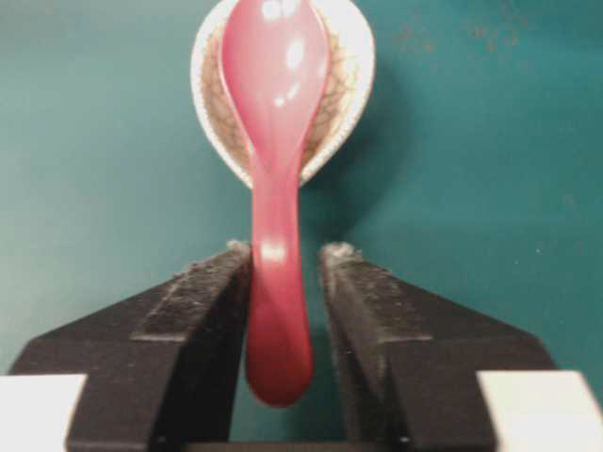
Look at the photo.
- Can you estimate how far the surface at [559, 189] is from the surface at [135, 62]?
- approximately 17.2 centimetres
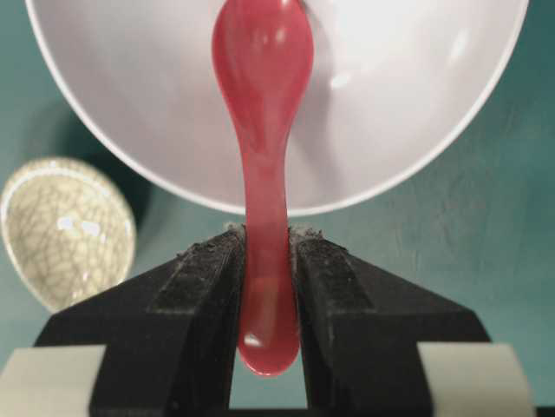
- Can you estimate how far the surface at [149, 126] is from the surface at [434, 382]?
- approximately 15.4 centimetres
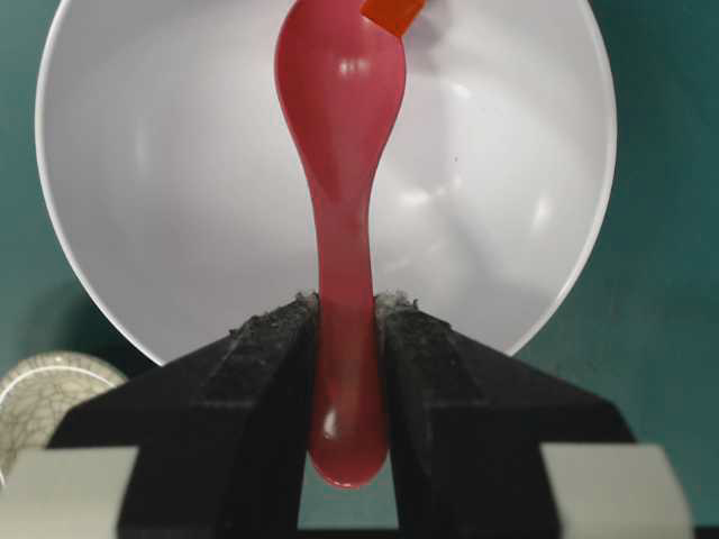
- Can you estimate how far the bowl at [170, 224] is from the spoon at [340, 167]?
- approximately 8.3 centimetres
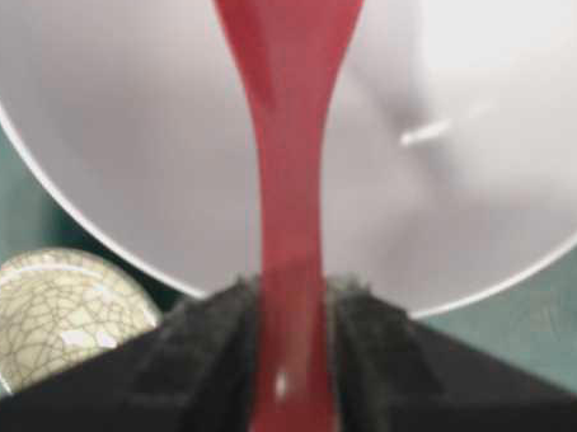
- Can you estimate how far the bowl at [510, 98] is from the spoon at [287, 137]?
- approximately 7.2 centimetres
